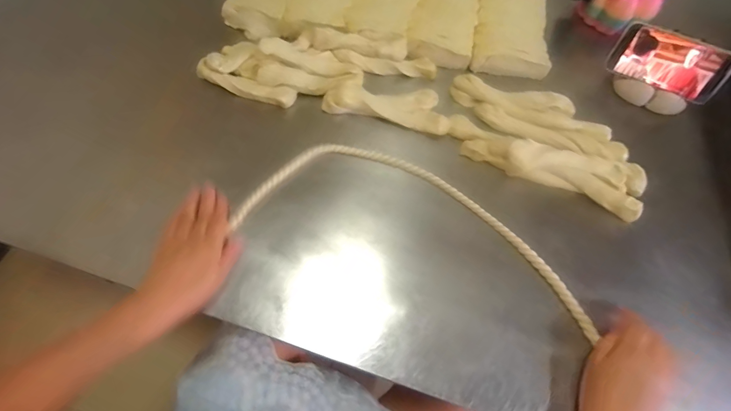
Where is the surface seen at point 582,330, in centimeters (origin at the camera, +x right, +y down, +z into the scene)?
(25.1, 14.6, 44.3)

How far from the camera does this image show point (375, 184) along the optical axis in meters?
0.505

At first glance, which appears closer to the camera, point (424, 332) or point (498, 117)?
point (424, 332)

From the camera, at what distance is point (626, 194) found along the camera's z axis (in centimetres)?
51.5

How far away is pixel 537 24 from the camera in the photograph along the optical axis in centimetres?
64.3

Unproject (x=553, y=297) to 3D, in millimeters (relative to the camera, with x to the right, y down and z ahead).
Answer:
(225, 111, 458)

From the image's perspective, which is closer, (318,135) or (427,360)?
(427,360)

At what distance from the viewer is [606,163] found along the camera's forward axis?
1.656ft

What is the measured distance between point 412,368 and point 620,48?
0.581 m

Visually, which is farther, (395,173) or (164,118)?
(164,118)

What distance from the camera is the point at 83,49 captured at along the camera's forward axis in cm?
75.3

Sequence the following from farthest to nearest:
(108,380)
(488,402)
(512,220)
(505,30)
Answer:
(108,380)
(505,30)
(512,220)
(488,402)

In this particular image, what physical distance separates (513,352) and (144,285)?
422 mm

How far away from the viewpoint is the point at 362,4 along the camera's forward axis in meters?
0.628

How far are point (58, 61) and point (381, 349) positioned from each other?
2.689ft

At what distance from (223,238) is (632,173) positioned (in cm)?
54.8

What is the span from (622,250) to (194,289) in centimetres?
59.5

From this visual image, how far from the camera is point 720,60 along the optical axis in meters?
0.572

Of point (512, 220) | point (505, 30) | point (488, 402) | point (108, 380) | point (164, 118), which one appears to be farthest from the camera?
point (164, 118)

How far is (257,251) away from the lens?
0.459 metres

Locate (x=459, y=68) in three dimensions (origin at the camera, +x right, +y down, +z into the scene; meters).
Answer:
(0.154, -0.226, 0.624)

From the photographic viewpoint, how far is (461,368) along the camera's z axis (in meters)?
0.423

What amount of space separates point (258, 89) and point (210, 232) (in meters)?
0.235
